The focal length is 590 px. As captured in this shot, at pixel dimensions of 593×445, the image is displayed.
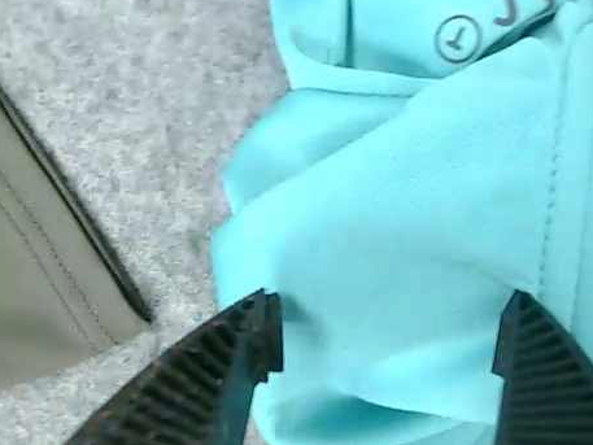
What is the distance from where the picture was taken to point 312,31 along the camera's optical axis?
0.508 ft

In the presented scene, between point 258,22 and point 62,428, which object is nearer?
point 258,22

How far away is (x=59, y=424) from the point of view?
0.205 metres

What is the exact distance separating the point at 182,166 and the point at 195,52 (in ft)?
0.112

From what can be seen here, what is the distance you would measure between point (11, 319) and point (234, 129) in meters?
0.096

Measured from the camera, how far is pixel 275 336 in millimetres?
125

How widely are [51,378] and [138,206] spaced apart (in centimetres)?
6.7

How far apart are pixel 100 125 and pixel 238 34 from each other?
0.050 m

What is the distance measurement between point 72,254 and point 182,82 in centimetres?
6.5

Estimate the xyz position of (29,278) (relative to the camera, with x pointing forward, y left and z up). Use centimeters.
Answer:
(19.3, 8.5, -1.8)

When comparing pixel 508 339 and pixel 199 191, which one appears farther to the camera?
pixel 199 191

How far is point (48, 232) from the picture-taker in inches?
7.44

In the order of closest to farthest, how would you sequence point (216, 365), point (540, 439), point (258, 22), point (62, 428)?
1. point (540, 439)
2. point (216, 365)
3. point (258, 22)
4. point (62, 428)

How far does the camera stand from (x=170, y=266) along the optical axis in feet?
0.626

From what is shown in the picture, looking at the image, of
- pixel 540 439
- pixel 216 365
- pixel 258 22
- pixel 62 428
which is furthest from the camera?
pixel 62 428

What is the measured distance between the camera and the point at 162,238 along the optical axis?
18.9cm

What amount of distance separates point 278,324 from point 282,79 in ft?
0.270

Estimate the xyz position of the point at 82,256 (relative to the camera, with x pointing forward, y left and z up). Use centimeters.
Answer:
(19.0, 6.8, -1.1)

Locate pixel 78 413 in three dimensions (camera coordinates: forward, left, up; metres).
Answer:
(0.204, 0.074, -0.065)

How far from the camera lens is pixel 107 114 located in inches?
7.10

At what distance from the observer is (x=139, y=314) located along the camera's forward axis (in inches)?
7.68

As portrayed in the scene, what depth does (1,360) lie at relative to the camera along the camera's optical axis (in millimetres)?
199
